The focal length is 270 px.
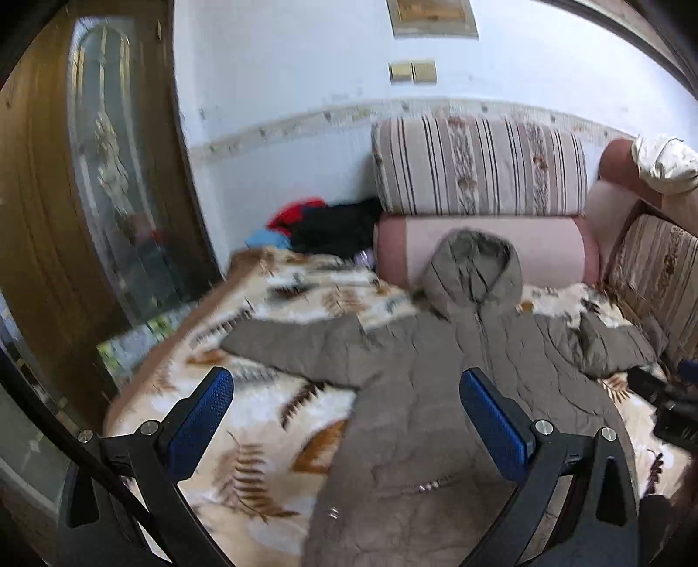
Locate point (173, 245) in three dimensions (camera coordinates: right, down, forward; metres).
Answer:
(-0.787, -0.208, 1.023)

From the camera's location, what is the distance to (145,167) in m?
0.80

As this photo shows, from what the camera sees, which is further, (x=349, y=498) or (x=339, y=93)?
(x=339, y=93)

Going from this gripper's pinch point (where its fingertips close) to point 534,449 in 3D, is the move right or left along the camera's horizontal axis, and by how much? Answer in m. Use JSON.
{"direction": "right", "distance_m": 0.056}

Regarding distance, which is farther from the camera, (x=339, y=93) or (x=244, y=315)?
(x=339, y=93)

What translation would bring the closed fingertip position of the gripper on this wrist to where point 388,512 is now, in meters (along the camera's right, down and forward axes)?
(0.054, 0.251, 0.128)

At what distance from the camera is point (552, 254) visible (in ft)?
2.17

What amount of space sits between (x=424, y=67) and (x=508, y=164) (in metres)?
0.47

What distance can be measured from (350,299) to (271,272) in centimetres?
32.4

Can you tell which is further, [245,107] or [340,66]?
[245,107]

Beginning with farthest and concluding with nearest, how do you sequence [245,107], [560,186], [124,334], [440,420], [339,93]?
[245,107] → [339,93] → [124,334] → [560,186] → [440,420]

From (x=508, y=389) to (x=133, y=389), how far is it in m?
0.86

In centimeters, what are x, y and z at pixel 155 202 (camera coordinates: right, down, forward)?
(-82.3, -38.4, 88.9)

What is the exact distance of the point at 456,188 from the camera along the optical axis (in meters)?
0.72

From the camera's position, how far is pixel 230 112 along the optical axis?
93.6 cm

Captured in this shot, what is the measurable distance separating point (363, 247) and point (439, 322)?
0.42 m

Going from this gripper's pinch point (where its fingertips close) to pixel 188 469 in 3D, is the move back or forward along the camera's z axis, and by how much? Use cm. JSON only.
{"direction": "back", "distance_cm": 6.8}

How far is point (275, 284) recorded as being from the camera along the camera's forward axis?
839 millimetres

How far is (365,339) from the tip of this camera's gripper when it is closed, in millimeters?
426

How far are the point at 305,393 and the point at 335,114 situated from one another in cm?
95.6

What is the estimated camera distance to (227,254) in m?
1.31

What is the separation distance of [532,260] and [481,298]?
25.5 centimetres

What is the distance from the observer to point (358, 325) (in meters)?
0.56

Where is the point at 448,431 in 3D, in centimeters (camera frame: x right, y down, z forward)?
(15.6, 21.6, 35.4)

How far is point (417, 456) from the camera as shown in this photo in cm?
32.4

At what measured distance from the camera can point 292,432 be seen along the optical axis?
1.353ft

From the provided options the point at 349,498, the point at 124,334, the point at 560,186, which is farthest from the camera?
the point at 124,334
